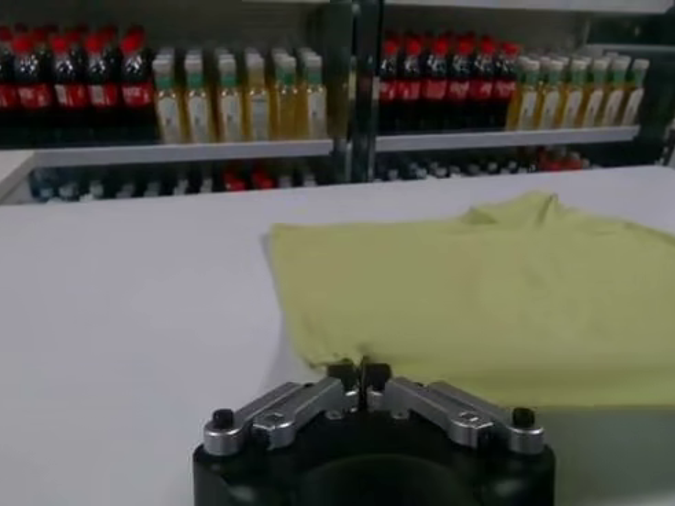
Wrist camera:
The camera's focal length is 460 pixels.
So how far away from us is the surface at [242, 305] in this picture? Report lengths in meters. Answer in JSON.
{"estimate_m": 0.440}
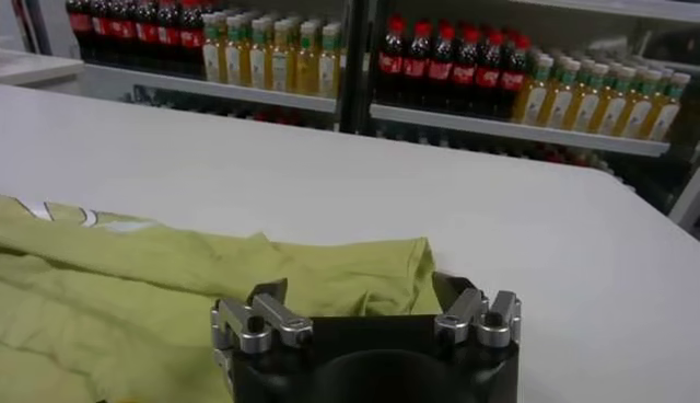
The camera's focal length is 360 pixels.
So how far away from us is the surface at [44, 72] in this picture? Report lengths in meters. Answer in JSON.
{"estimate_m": 0.822}
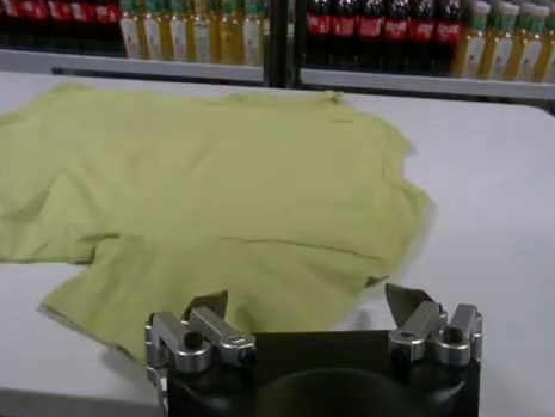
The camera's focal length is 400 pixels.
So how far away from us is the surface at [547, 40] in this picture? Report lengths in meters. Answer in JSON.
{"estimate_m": 1.008}
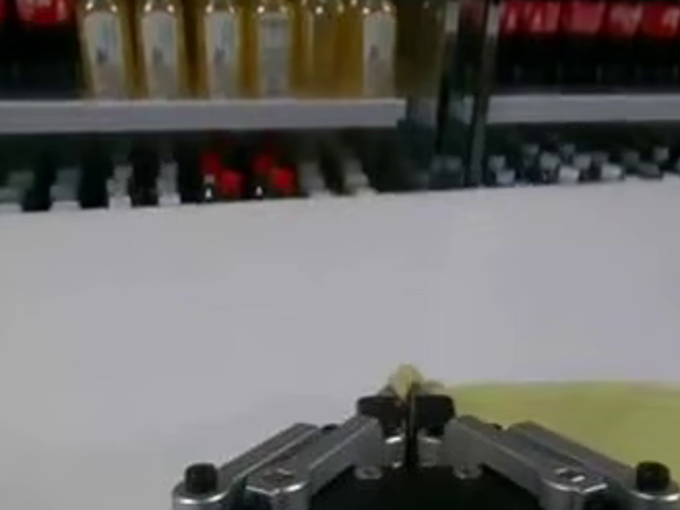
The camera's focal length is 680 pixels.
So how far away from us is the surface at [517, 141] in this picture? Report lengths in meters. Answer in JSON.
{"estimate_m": 1.238}
